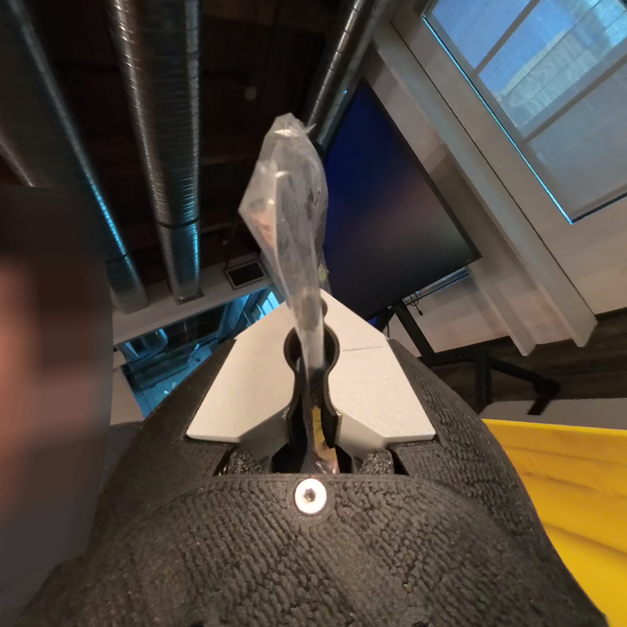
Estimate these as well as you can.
am i right that point (x=315, y=444) is further from camera than point (x=478, y=385)
True or false?
=> False.
nearer the camera? point (x=484, y=101) or point (x=229, y=137)
=> point (x=484, y=101)
Point (x=478, y=385) is how far from point (x=484, y=101), in metres?
=> 2.25
